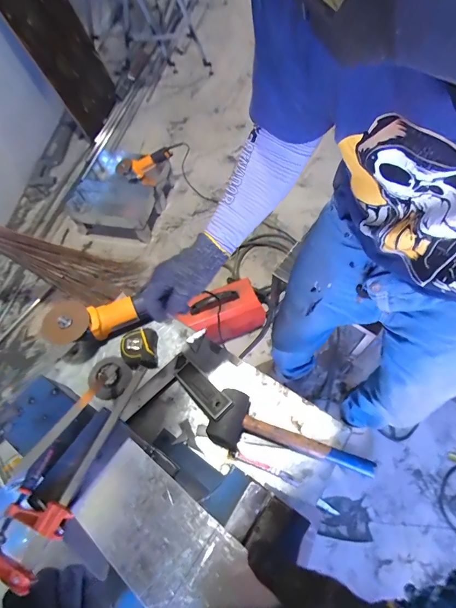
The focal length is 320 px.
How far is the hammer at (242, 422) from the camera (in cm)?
58.6
